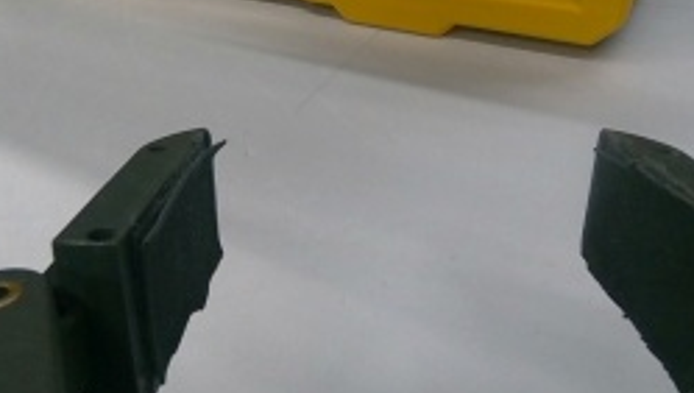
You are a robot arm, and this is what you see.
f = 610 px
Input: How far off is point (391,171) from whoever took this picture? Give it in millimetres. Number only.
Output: 214
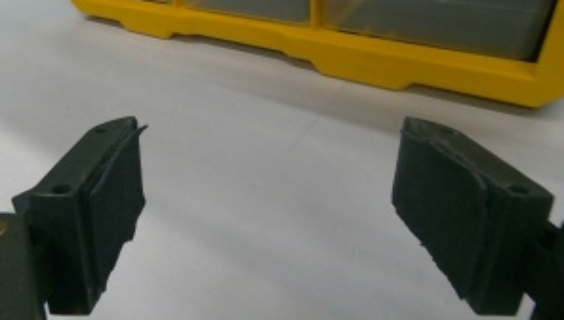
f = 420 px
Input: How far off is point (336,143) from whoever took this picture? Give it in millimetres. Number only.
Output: 219
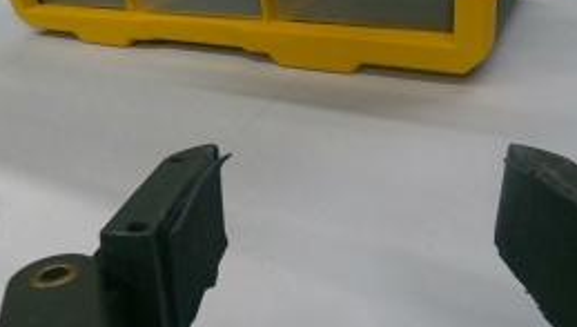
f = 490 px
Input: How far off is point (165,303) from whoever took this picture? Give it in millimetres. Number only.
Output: 75
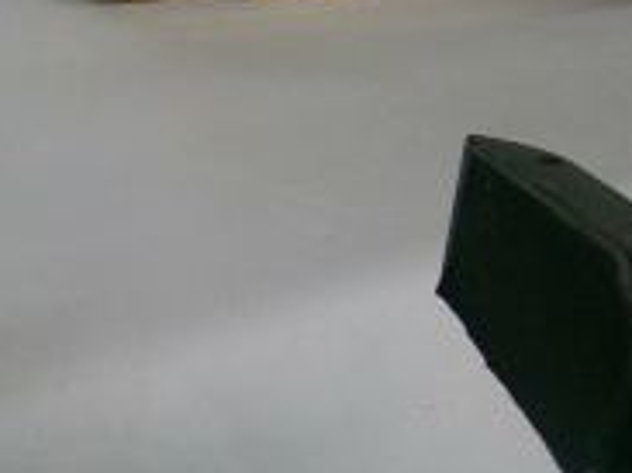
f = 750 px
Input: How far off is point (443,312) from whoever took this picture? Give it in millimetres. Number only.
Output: 202
